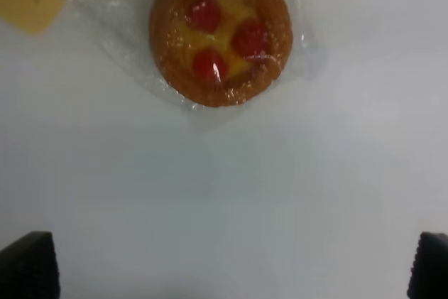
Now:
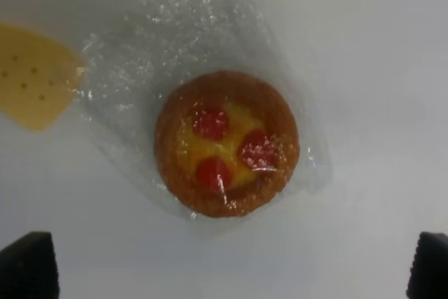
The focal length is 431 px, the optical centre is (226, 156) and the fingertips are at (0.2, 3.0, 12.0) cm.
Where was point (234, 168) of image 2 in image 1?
[229, 58]
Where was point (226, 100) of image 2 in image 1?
out of view
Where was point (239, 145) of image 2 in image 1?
[232, 34]
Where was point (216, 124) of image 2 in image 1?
[209, 15]
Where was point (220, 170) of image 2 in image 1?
[215, 60]
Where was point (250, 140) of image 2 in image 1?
[243, 29]
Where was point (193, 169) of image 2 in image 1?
[189, 61]
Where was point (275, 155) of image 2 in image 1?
[268, 43]
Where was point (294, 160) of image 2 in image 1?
[288, 48]
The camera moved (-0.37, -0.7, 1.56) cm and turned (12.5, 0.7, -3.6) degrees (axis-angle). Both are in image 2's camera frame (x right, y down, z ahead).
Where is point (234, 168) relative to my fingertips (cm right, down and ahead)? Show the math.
In image 1: (229, 58)
Lens distortion: small
Corrected for the turn = (229, 58) rotated by (-12.5, -0.7, 3.6) degrees = (227, 154)
Parallax in y = 154 - 168 = -14 px
Pixels from centre = 154 - 156 = -2 px
Depth = (focal length × move down - pixels from centre × move ahead) / parallax = (431 × (-0.7) - (-2) × 1.56) / (-14) = (-301.7 - (-3.12)) / (-14) = -298.58 / (-14) = 21.3 cm
Right of the camera = (x - centre x) × depth / focal length = (234 - 226) × 21.3 / 431 = 0.4 cm
Down from the camera = (y - centre y) × depth / focal length = (168 - 156) × 21.3 / 431 = 0.6 cm
Offset = (right, down, depth) - fingertips = (0.4, 0.6, 21.3) - (0.2, 3.0, 12.0) = (0.2, -2.4, 9.3) cm
Would closing now pinch that exact spot? no
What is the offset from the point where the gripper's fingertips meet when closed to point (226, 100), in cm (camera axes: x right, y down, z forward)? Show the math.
In image 1: out of view, so can't triangulate
Estimated depth ≈ 20.7 cm
Right of the camera = (x - centre x) × depth / focal length = (226 - 226) × 20.7 / 431 = 0.0 cm
Down from the camera = (y - centre y) × depth / focal length = (100 - 156) × 20.7 / 431 = -2.7 cm
Offset = (right, down, depth) - fingertips = (0.0, -2.7, 20.7) - (0.2, 3.0, 12.0) = (-0.2, -5.7, 8.7) cm
Would closing now pinch that exact spot? no
